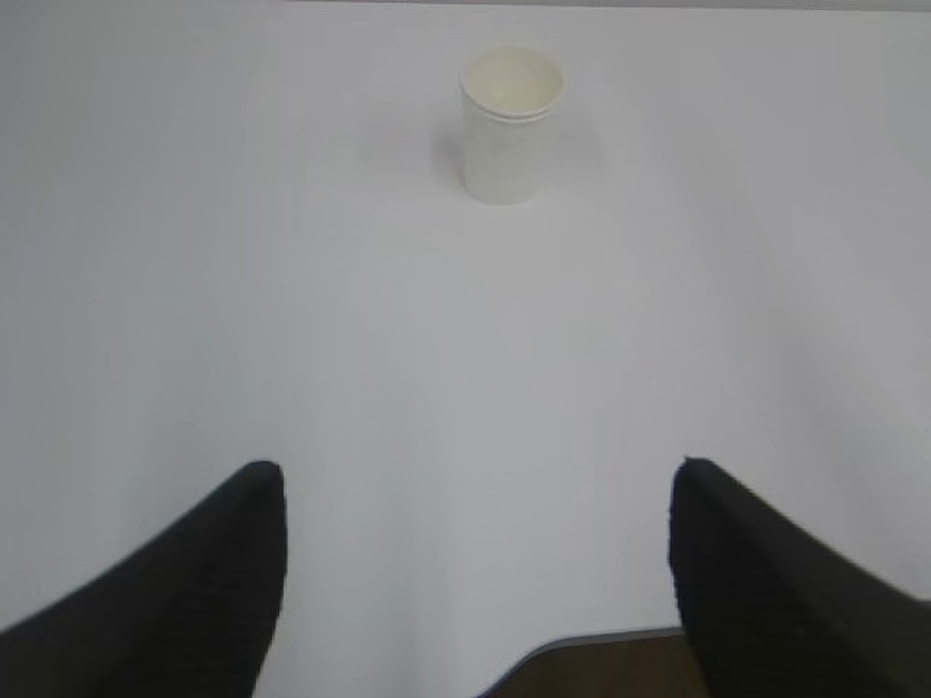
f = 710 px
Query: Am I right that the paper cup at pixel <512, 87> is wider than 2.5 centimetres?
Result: Yes.
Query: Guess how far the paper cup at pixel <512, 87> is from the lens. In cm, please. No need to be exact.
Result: Approx. 50 centimetres.
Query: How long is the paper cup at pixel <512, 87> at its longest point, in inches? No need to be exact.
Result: Approx. 4 inches.
